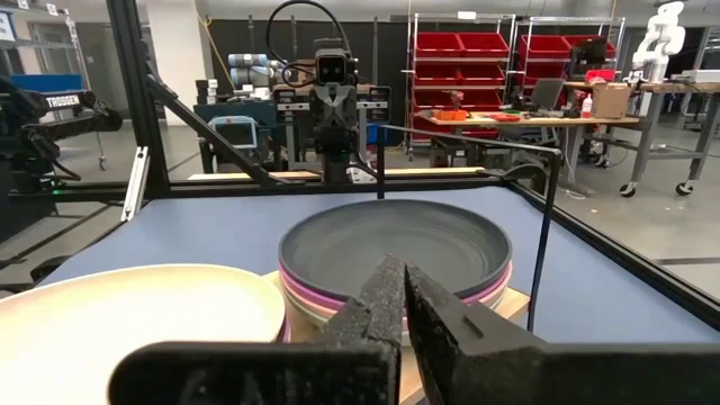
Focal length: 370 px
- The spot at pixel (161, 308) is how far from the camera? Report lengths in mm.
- Maybe 272 millimeters.
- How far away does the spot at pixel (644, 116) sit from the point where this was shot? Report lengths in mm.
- About 3283 millimeters from the camera.
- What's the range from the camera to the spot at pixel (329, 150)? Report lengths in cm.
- It's about 73.5 centimeters away.
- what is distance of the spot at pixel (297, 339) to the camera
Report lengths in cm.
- About 27.0 centimeters.
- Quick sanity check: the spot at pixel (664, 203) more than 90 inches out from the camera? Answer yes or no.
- Yes.
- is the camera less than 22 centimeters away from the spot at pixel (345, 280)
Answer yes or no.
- No.
